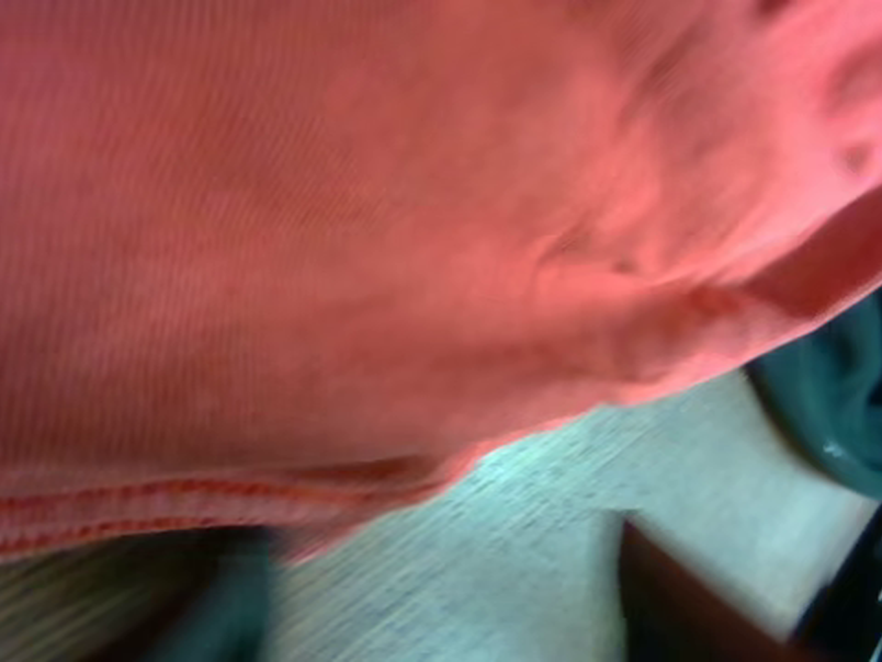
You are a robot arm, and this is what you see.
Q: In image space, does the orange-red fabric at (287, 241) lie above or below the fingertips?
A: above
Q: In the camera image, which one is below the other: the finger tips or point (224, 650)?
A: point (224, 650)
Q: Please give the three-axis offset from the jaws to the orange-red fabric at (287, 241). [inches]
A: 0.7 inches left, 2.0 inches up, 0.1 inches back
